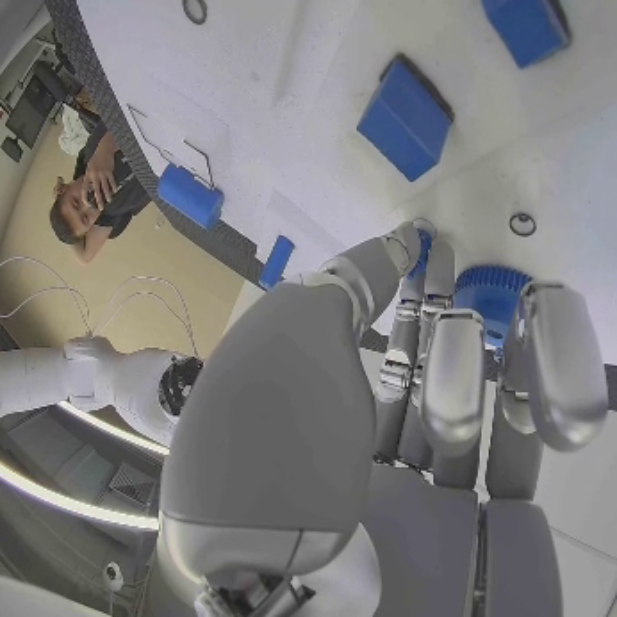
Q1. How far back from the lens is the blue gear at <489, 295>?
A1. About 10.0 centimetres.

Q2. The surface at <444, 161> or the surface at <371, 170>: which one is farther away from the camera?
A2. The surface at <371, 170>.

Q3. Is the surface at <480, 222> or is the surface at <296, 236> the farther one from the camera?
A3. The surface at <296, 236>.

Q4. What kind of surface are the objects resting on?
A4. A white tabletop with a dark edge

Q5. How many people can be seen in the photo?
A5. One

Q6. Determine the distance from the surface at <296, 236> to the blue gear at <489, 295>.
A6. About 13.4 centimetres.

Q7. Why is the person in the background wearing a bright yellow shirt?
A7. The shirt is actually dark, not yellow.

